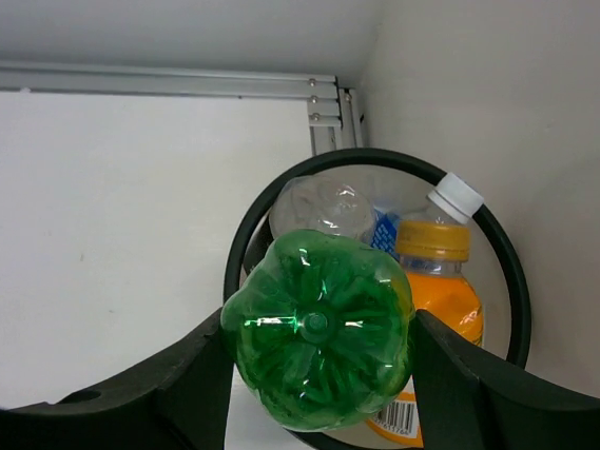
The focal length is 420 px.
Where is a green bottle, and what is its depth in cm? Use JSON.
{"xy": [315, 324], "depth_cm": 11.8}
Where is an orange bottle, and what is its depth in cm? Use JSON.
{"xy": [432, 250], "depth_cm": 22.7}
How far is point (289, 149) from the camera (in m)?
0.546
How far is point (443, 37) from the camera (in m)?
0.389
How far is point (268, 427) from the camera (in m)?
0.441
